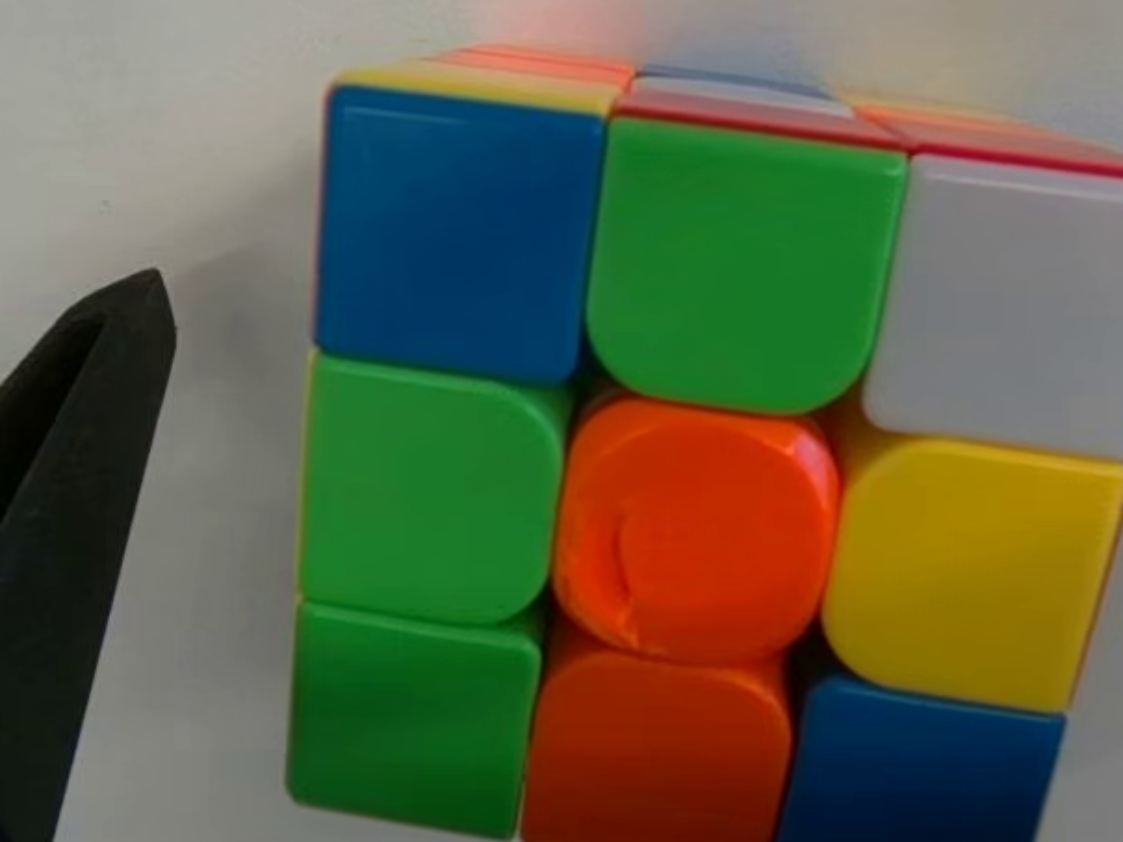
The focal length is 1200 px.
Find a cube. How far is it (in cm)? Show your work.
Location: (411, 688)
Opposite edges: (290, 710), (527, 727)
Apparent size = sqrt((527 - 290)^2 + (727 - 710)^2) = 238 px
True size: about 1.8 cm
Depth = focal length * true size / apparent size = 1200 * 1.8 / 238 = 9.1 cm
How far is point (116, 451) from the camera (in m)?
0.103
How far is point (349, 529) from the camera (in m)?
0.084
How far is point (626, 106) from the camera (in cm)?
7.5
